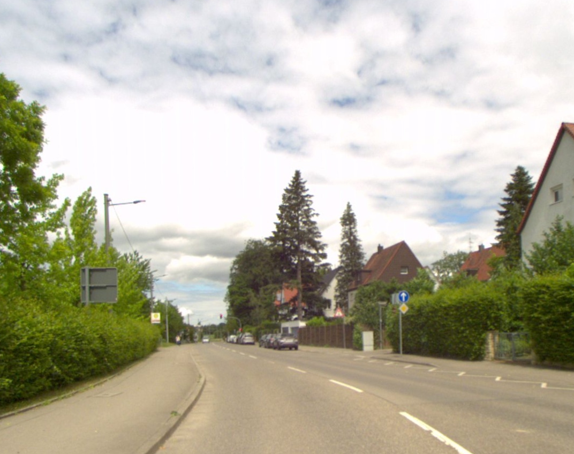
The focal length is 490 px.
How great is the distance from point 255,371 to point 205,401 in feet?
25.7

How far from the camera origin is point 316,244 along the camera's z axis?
75646 mm

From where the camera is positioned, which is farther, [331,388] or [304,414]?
[331,388]

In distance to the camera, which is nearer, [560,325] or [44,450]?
[44,450]

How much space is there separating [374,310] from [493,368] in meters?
17.6

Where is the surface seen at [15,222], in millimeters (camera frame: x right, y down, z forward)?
(-7705, -22, 14770)

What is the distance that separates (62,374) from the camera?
40.4 ft

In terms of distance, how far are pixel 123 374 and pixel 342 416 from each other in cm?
1177

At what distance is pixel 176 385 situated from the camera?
14082 mm

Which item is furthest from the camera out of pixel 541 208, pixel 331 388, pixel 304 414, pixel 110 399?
pixel 541 208

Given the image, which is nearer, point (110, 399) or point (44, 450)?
point (44, 450)

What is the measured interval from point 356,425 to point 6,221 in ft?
41.1

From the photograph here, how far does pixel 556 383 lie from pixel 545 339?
3.02 metres

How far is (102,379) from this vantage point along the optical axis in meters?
16.0

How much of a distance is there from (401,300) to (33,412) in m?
18.4

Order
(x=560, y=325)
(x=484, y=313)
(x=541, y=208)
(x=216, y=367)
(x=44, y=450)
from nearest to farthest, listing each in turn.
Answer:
(x=44, y=450), (x=560, y=325), (x=484, y=313), (x=216, y=367), (x=541, y=208)

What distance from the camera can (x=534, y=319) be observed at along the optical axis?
16520 mm

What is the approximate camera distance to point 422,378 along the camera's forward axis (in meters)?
15.2

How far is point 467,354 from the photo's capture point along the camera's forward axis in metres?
20.4

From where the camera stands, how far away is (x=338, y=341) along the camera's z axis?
39.5 m

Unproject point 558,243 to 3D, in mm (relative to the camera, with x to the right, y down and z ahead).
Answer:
(12993, 793, 22889)

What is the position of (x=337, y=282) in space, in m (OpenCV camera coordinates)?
(8.38, 9.12, 78.31)

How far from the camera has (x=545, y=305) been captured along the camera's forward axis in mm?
15902
